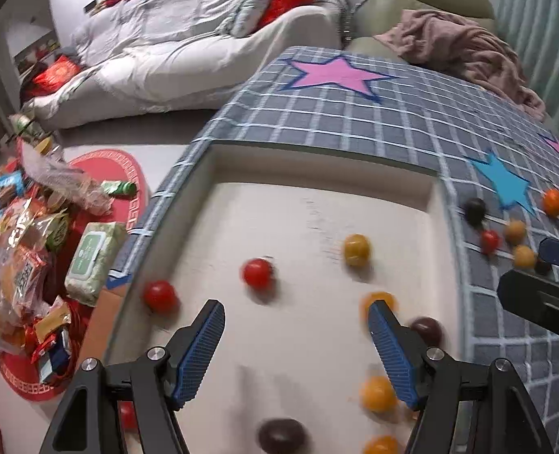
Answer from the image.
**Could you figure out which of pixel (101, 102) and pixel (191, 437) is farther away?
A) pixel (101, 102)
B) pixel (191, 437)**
A

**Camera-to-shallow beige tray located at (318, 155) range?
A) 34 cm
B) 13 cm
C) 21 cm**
C

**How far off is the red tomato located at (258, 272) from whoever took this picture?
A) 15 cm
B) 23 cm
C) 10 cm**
A

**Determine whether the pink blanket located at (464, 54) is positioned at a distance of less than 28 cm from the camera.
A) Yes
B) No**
B

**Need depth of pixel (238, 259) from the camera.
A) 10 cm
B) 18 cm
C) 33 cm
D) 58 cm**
B

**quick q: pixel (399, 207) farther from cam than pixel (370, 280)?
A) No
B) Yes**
B

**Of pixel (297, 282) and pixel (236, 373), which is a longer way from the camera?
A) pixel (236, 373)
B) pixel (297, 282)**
B

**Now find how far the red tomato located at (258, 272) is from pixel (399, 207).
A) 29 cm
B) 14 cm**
B

